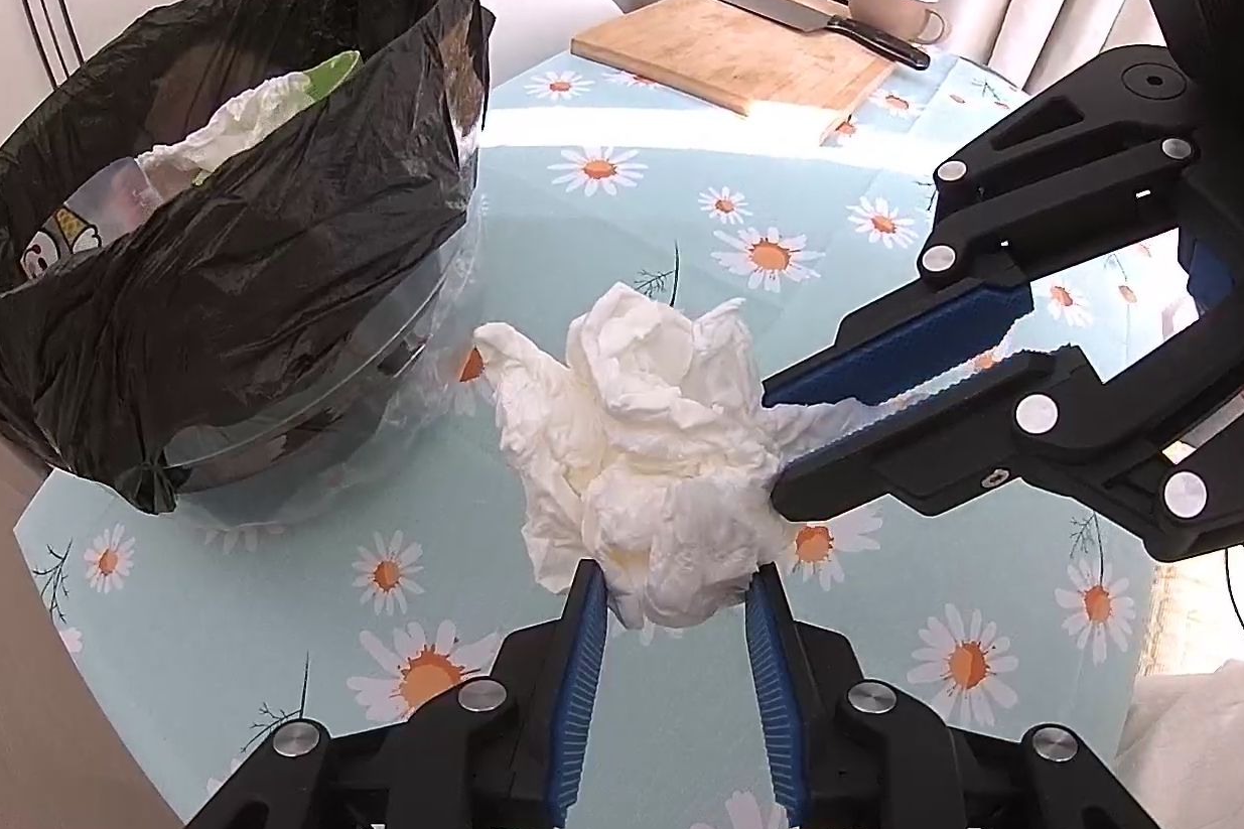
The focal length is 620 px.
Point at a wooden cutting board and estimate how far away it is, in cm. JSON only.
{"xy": [733, 43], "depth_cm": 51.1}
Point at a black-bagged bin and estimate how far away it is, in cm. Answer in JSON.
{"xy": [200, 256], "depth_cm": 11.0}
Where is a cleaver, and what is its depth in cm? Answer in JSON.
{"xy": [774, 6], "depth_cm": 57.5}
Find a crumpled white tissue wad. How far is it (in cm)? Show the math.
Location: (655, 426)
Edge pixels: (525, 488), (860, 403)
Apparent size = √((860 - 525)² + (488 - 403)²) = 346 px
Real size ≈ 7.1 cm
Depth = focal length × real size / apparent size = 620 × 7.1 / 346 = 12.7 cm
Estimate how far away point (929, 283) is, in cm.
11.1
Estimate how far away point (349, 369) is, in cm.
18.6
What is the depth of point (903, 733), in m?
0.067
